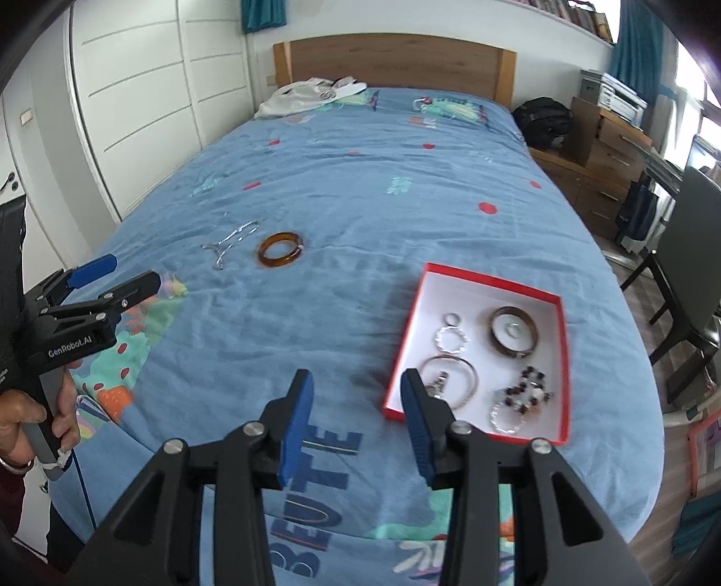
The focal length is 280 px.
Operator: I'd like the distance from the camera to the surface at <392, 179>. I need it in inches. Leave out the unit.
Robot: 23.6
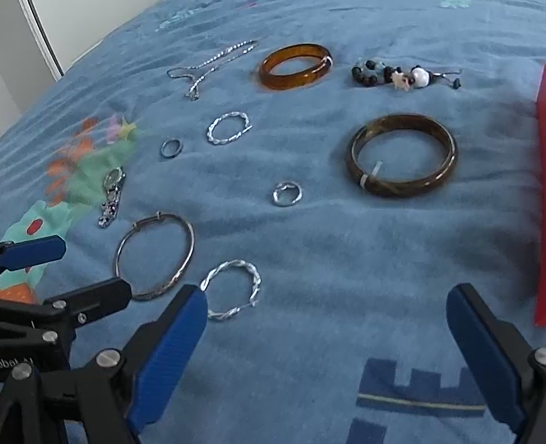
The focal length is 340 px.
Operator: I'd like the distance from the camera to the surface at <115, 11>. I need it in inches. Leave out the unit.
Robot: 42.6
